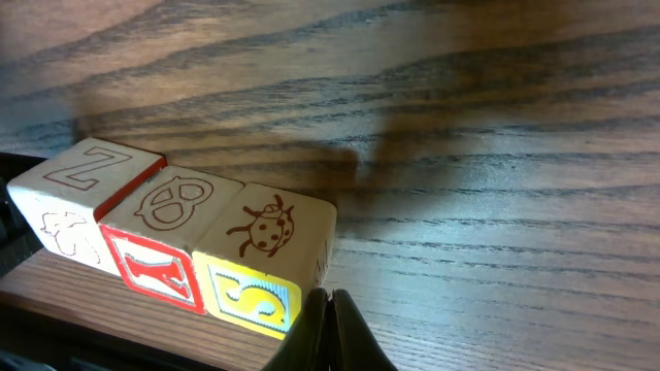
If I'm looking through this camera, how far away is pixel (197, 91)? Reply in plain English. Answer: 92 millimeters.
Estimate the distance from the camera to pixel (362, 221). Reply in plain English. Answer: Roughly 101 millimeters.
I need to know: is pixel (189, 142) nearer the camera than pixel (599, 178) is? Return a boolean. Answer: False
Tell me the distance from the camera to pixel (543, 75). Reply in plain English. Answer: Its depth is about 65 millimeters.
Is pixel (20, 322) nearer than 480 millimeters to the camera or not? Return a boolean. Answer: True
